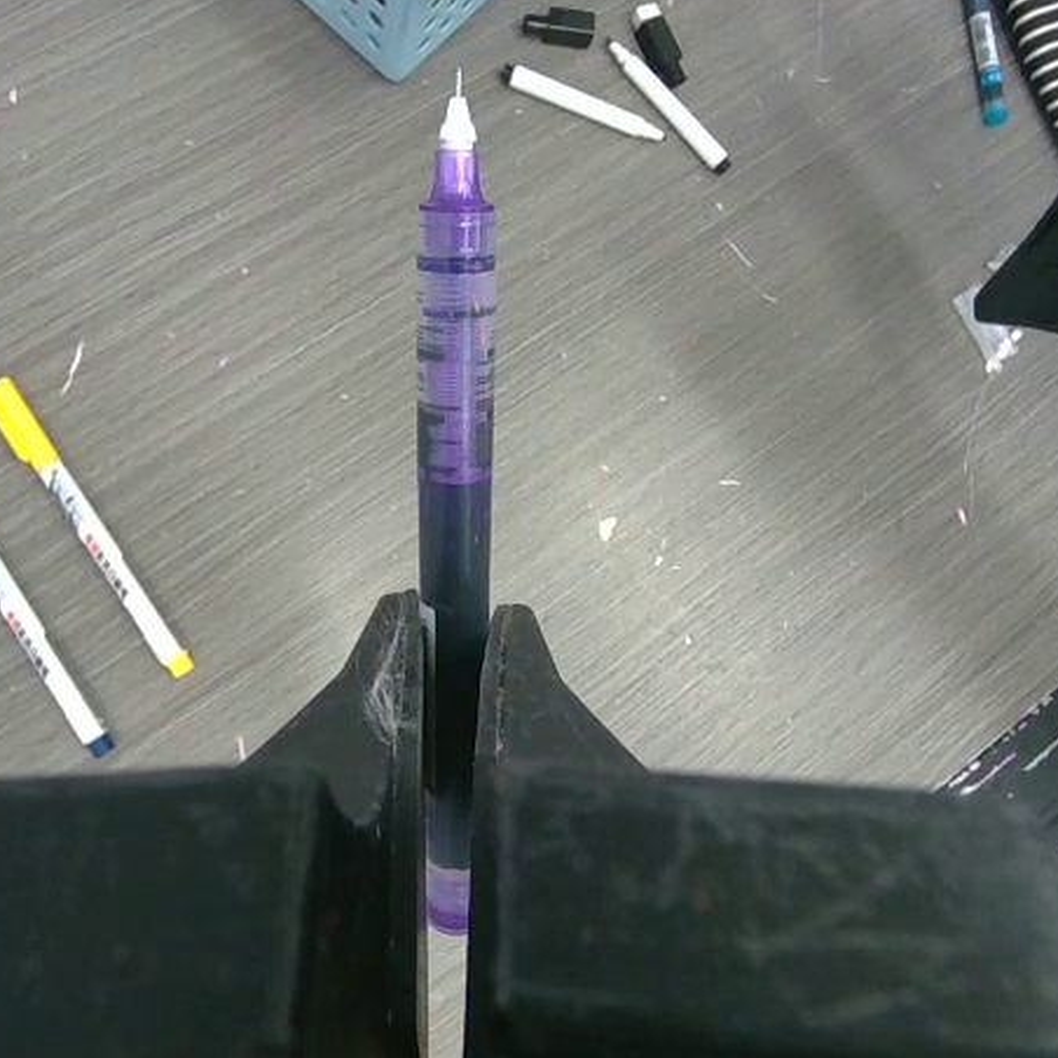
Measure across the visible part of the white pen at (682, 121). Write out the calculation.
Physical size ≈ 8.4 cm
Edges: (609, 43), (727, 169)
Size in pixels = √((727 - 609)² + (169 - 43)²) = 173 px
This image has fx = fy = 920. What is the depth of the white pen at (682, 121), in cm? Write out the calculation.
Depth = focal length · physical size / size in pixels = 920 · 8.4 / 173 = 44.7 cm
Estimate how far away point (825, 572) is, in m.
0.433
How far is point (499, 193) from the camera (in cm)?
42.7
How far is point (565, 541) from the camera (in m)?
0.412
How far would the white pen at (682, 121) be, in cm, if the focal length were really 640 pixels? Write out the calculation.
Depth = focal length · physical size / size in pixels = 640 · 8.4 / 173 = 31.1 cm
